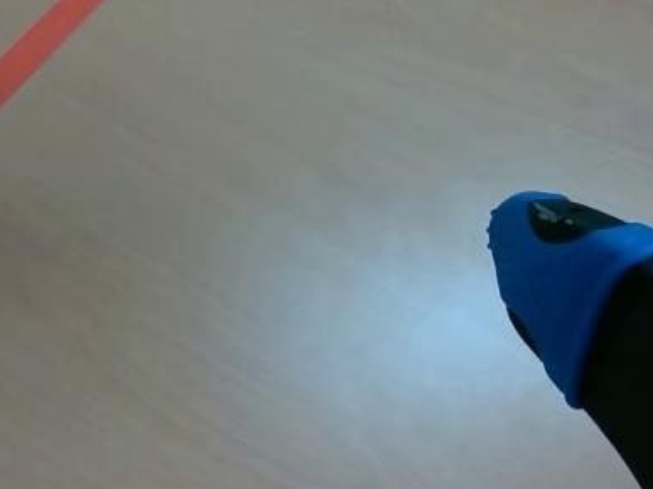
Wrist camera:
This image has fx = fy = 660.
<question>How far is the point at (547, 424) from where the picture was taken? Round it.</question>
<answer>30 centimetres</answer>
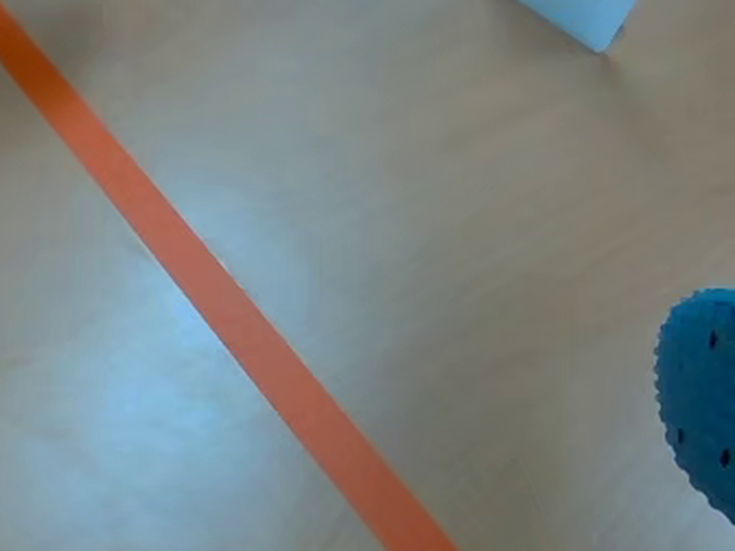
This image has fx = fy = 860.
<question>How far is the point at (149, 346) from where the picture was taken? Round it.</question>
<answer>29 centimetres</answer>
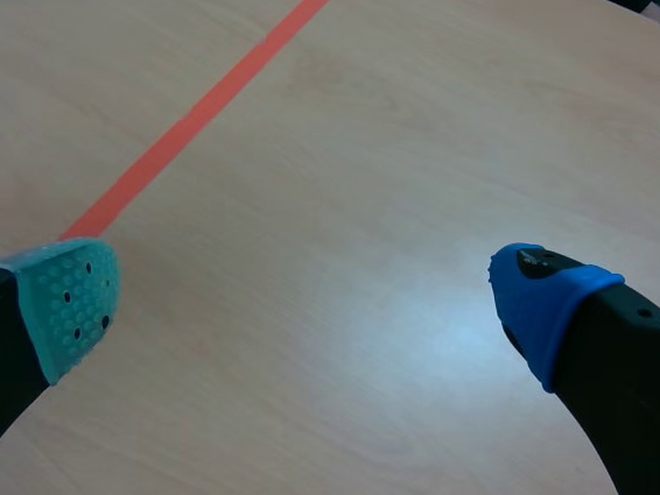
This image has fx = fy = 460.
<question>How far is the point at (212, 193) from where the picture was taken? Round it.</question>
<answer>34 centimetres</answer>
